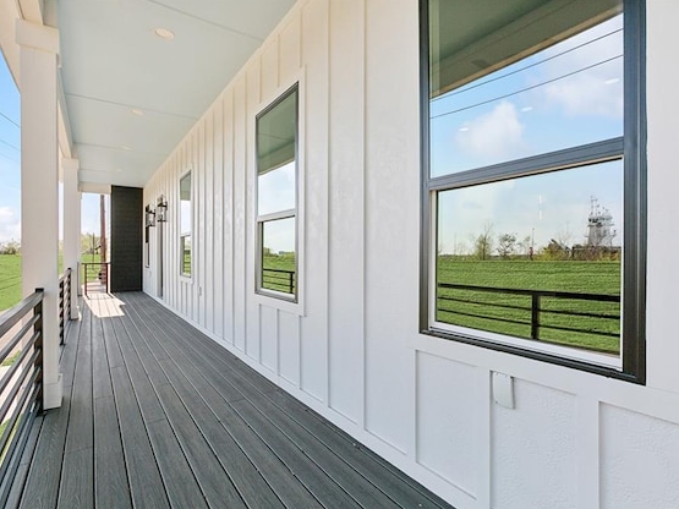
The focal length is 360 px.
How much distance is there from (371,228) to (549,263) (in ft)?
2.98

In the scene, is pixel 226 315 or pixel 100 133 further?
pixel 100 133

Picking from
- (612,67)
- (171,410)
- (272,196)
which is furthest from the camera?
(272,196)

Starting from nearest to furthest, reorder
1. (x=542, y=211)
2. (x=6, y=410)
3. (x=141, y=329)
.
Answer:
(x=542, y=211) < (x=6, y=410) < (x=141, y=329)

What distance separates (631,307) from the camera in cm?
111

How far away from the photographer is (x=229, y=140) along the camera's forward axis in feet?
13.6

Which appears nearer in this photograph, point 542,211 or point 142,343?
point 542,211

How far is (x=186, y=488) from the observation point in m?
1.73

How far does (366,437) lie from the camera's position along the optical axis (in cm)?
211

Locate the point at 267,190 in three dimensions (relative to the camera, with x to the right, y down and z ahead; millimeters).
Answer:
(-667, -594, 3351)

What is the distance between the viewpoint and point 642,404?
1.05 metres

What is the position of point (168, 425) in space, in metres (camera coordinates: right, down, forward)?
(-1.12, 1.11, 2.37)

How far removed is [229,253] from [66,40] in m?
2.40

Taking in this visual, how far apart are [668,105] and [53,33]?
11.8 ft

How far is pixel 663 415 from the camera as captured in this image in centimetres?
102

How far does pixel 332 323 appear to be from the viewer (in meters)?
2.42

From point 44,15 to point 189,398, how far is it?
119 inches

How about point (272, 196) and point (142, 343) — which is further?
point (142, 343)

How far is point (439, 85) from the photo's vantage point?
1.77 meters

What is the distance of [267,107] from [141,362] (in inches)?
111

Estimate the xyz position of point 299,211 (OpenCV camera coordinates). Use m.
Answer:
(-0.30, -0.33, 2.74)

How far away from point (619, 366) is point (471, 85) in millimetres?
1311

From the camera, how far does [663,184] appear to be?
1030 millimetres
